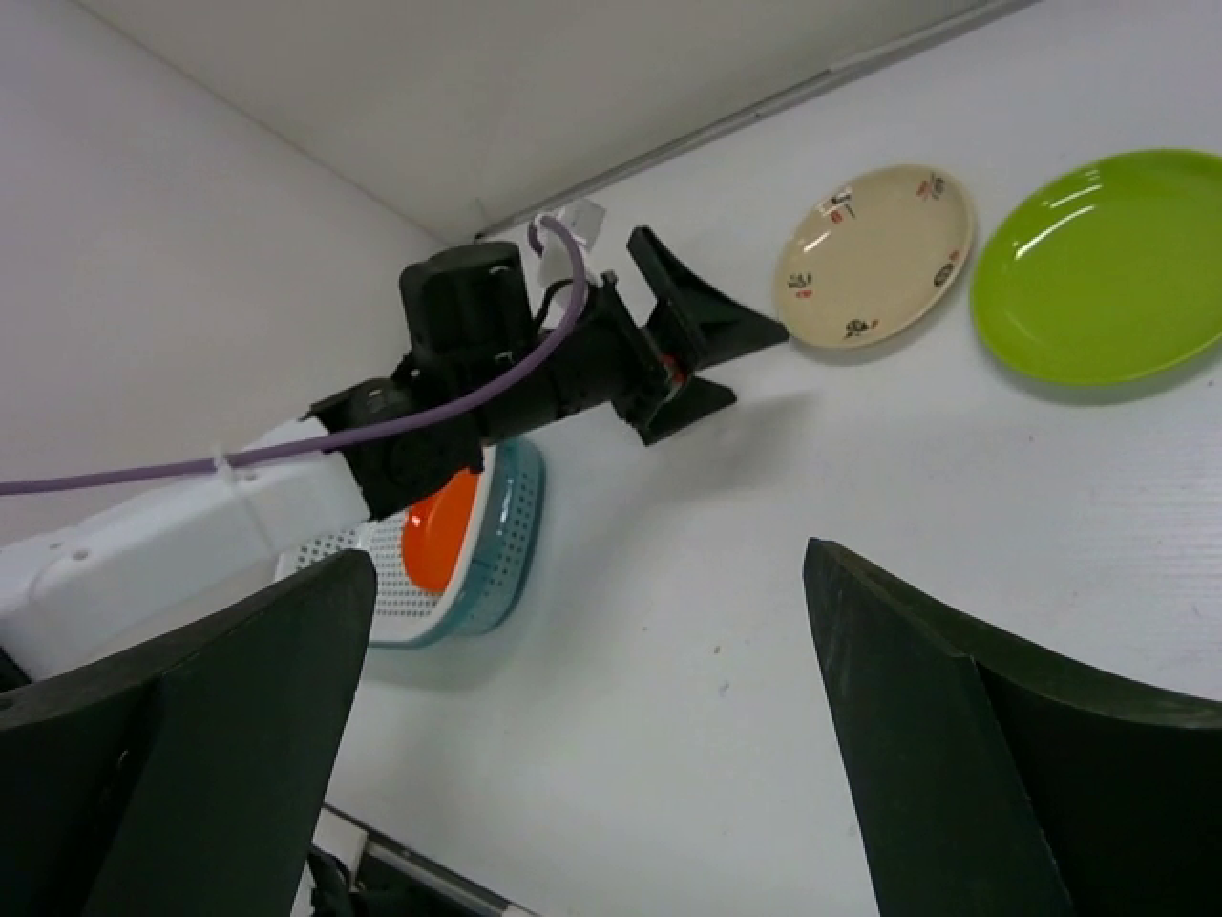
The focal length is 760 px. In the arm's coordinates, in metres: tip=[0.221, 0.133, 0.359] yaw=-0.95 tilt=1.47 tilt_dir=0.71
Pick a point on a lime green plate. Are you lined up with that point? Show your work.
Lime green plate: at (1096, 287)
Going straight down, the gripper lands at: (1061, 774)
Offset right in the image ≈ 0.099 m
Offset up in the image ≈ 0.248 m
Image right, in the arm's axes = (cos(yaw), sin(yaw)) = (cos(-0.95), sin(-0.95)) = (0.582, -0.813)
Image up, in the arm's axes = (-sin(yaw), cos(yaw)) = (0.813, 0.582)
Move = offset right × image right + offset up × image up = 0.099 × (0.582, -0.813) + 0.248 × (0.813, 0.582) = (0.259, 0.064) m
New position = tip + move = (0.221, 0.133) + (0.259, 0.064) = (0.480, 0.197) m
Length of the move = √(0.259² + 0.064²) = 0.267 m
Lined up (within 0.02 m)? 0.267 ≥ 0.02, so no
